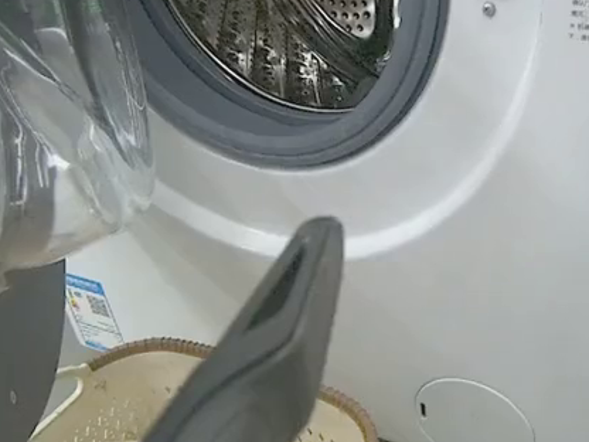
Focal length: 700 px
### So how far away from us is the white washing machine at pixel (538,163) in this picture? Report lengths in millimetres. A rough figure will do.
434 millimetres

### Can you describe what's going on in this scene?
A grey gripper reaches up in front of a white front-loading washing machine whose door is open, showing the metal drum inside. A cream perforated basket with a brown rim sits below, and a blue and white label with a QR code is stuck near the bottom left.

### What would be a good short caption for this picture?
Gripper at an open washing machine

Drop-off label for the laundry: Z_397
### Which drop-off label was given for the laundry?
Z_397

